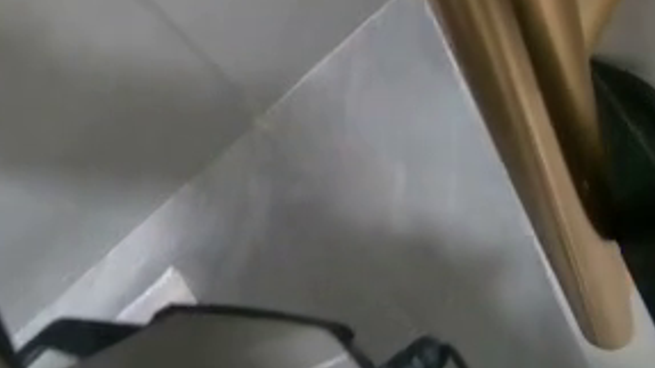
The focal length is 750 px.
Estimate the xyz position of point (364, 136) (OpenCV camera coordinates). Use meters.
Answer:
(0.039, -0.056, 0.861)

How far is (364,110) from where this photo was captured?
2.859 ft

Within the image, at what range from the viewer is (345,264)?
0.823 meters

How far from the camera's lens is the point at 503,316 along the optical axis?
29.27 inches

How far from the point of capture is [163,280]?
2.970 feet

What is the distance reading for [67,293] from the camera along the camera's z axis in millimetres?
936

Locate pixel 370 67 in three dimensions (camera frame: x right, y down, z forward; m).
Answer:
(0.048, -0.135, 0.867)

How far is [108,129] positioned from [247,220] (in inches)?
8.13

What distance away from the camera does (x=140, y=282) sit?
91.3 centimetres

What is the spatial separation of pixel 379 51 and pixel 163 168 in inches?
11.11

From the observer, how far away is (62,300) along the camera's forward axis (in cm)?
94.4

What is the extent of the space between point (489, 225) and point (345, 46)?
0.801 feet

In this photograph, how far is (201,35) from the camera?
72.9 centimetres

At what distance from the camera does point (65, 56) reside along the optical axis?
2.183 feet

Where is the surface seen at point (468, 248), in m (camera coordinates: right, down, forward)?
(0.136, 0.061, 0.777)

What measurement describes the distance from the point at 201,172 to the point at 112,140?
136 mm
